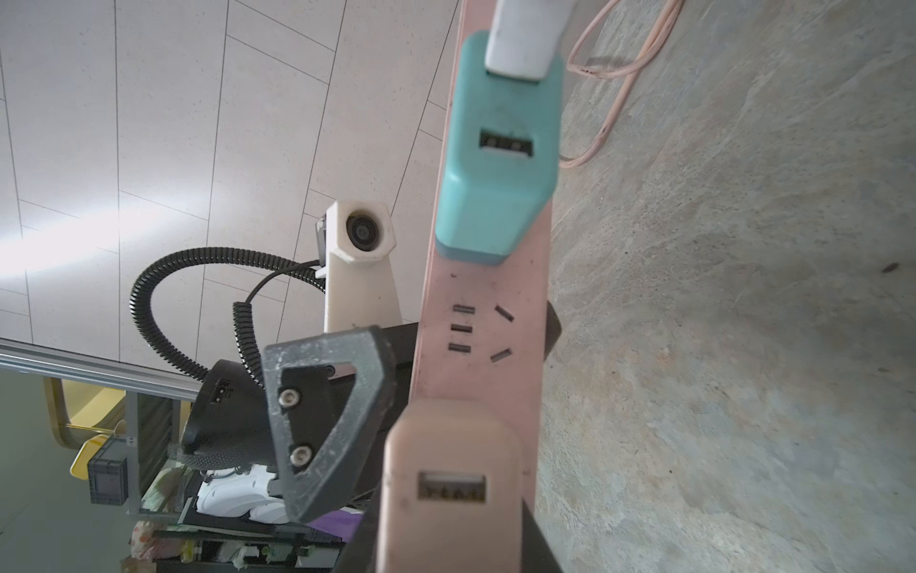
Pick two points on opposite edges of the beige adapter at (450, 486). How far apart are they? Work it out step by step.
True span ~ 3.0 cm
Opposite edges: (382, 486), (521, 486)
Span in pixels = 521 - 382 = 139 px
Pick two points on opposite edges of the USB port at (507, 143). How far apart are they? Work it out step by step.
True span ~ 1.2 cm
Opposite edges: (479, 138), (532, 148)
Span in pixels = sqrt((532 - 479)**2 + (148 - 138)**2) = 54 px
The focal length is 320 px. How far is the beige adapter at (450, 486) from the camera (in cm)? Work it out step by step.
Depth = focal length * true span / span in pixels = 320 * 3.0 / 139 = 6.9 cm
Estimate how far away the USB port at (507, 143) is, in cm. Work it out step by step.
Depth = focal length * true span / span in pixels = 320 * 1.2 / 54 = 7.1 cm
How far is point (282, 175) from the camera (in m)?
0.491
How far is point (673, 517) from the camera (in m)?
0.185
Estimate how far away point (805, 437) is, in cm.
14.4
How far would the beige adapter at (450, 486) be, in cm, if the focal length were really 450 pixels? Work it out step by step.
Depth = focal length * true span / span in pixels = 450 * 3.0 / 139 = 9.7 cm
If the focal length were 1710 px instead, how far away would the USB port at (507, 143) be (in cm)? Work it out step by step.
Depth = focal length * true span / span in pixels = 1710 * 1.2 / 54 = 38.0 cm
